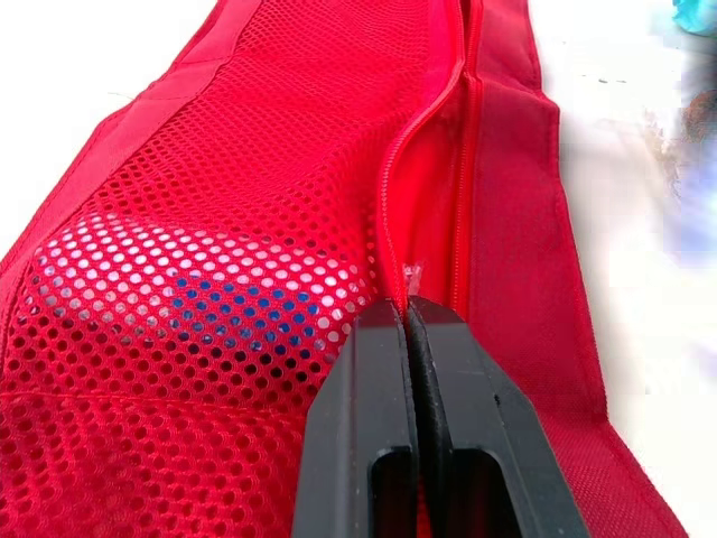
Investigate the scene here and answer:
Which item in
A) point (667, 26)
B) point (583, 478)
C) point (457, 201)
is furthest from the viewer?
point (667, 26)

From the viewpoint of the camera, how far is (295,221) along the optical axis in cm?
11.0

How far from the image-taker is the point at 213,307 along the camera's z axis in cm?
9.7

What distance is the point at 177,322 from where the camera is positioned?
0.317 feet

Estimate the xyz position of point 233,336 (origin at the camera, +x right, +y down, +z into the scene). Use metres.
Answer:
(-0.028, 0.014, 0.095)

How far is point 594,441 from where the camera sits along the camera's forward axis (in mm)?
106

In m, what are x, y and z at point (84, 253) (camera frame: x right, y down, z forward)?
(-0.064, -0.004, 0.100)

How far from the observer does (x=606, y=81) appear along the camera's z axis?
20.6 centimetres

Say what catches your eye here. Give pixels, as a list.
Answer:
- mesh pocket [223, 223]

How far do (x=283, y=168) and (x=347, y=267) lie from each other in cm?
4.3

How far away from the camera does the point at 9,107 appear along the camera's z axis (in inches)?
8.19

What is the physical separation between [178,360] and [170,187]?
0.051 metres

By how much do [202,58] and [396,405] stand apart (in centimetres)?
15.9

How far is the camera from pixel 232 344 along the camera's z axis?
0.310ft

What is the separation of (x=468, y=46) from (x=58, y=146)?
17.8 centimetres

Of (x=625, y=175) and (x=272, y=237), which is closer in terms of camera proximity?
(x=272, y=237)

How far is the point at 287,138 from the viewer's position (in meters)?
0.139

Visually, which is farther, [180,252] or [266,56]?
[266,56]
